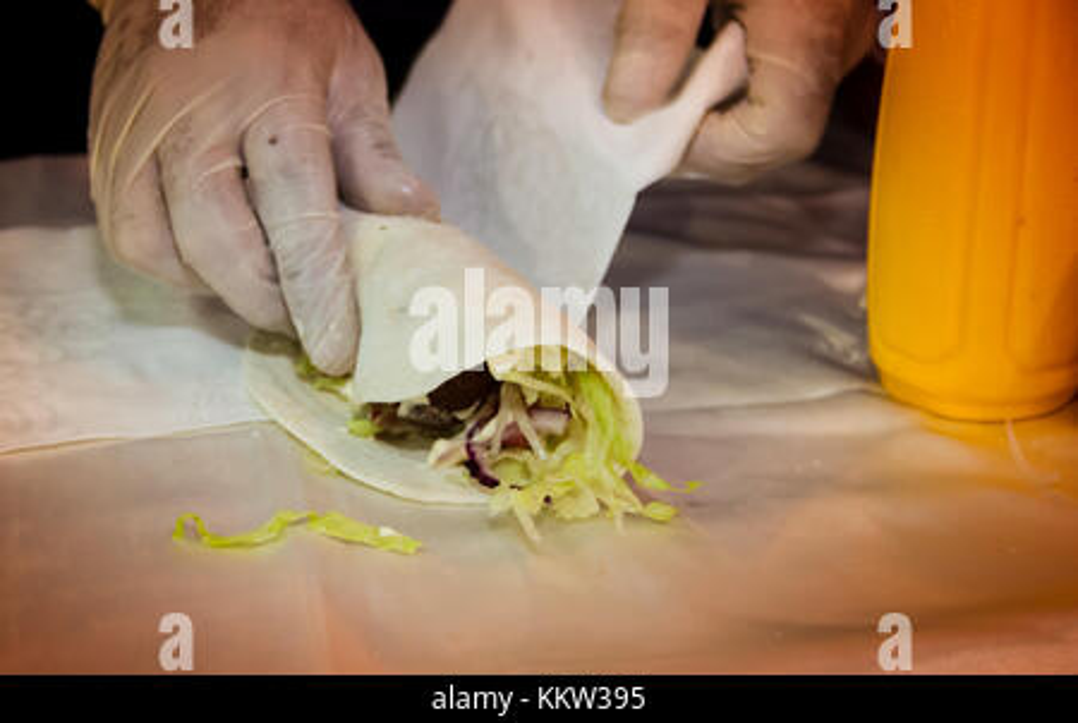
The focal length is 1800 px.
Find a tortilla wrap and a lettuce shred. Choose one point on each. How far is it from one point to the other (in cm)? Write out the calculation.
Tortilla wrap: pixel (389, 355), depth ≈ 54.1 cm
Lettuce shred: pixel (310, 523), depth ≈ 51.3 cm
Offset in the image plane ≈ 5.2 cm
Depth offset = 54.1 - 51.3 = 2.8 cm
Straight-line distance = √(offset in the image plane² + depth offset²) = √(5.2² + 2.8²) = 5.9 cm
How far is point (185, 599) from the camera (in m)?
0.481
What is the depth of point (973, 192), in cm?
54.1
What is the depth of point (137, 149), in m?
0.563
